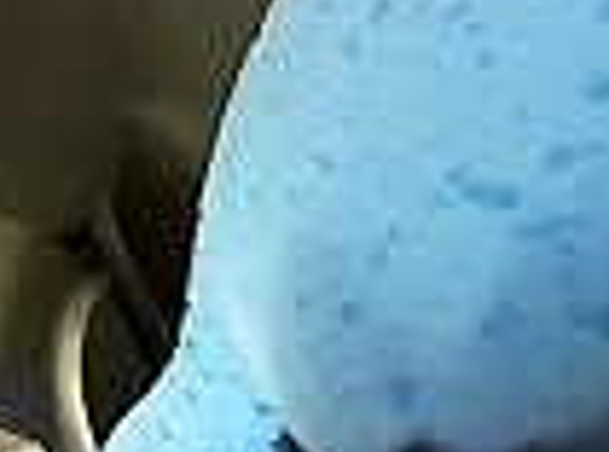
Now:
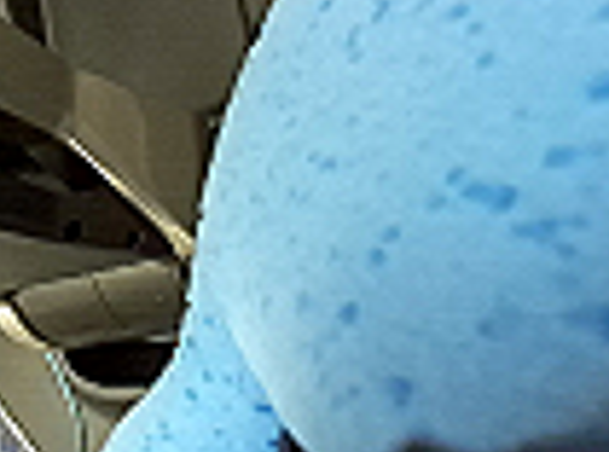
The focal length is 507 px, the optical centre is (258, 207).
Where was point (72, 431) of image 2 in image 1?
out of view
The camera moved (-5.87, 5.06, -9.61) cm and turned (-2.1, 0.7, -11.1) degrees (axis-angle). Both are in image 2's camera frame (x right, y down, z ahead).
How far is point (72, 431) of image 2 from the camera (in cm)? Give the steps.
Same point in image 1: out of view, so can't triangulate
Depth by eye ≈ 43.7 cm
